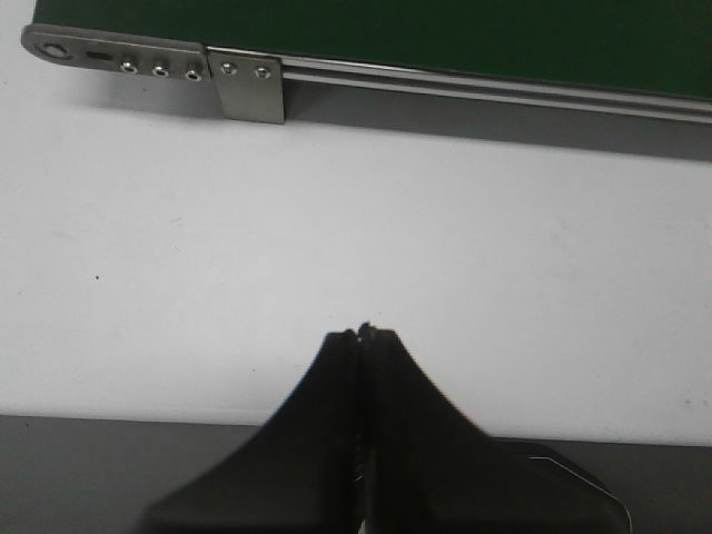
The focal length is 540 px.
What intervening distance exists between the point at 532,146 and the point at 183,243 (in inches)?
8.34

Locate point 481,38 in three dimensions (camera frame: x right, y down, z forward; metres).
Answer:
(0.060, -0.098, 0.264)

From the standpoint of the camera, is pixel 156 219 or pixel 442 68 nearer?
pixel 442 68

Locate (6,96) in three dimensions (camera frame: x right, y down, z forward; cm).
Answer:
(-19.5, -8.1, 30.5)

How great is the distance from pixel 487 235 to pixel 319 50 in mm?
140

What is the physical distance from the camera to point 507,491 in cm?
6.1

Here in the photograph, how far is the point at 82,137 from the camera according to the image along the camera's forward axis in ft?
1.000

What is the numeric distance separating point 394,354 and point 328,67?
7.18 inches

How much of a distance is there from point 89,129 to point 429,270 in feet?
0.676

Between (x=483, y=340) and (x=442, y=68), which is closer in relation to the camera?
(x=442, y=68)

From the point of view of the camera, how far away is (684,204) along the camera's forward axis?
0.333m

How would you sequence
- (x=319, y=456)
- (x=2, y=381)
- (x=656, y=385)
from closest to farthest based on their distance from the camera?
(x=319, y=456), (x=2, y=381), (x=656, y=385)

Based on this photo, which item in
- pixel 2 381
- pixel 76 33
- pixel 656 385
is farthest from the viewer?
pixel 656 385

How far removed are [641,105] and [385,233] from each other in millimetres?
145

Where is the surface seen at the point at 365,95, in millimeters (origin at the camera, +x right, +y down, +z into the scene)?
(5, -88, 327)

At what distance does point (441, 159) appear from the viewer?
0.324 meters

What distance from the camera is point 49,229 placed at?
292mm

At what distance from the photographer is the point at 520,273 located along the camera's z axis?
1.027 ft

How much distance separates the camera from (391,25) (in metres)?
0.261

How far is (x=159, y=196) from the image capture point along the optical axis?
302 mm

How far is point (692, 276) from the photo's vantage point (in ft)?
1.061

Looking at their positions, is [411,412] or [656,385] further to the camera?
[656,385]

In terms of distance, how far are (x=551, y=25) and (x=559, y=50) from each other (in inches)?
0.55
